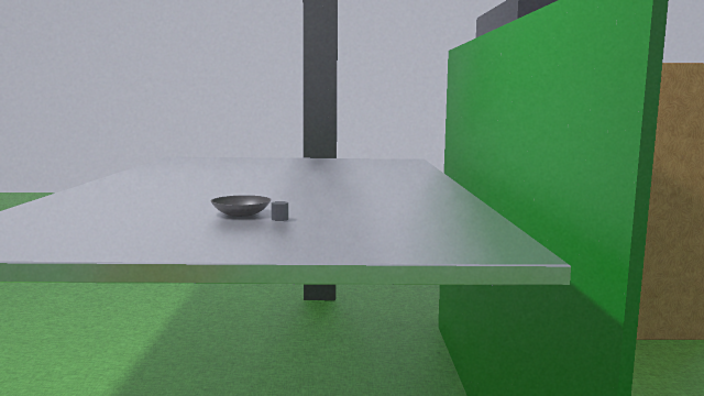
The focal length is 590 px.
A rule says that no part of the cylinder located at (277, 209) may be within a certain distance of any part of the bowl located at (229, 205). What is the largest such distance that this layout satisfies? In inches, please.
~0.8in.

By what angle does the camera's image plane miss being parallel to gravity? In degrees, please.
~9 degrees.

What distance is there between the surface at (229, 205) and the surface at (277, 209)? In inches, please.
~3.6in.

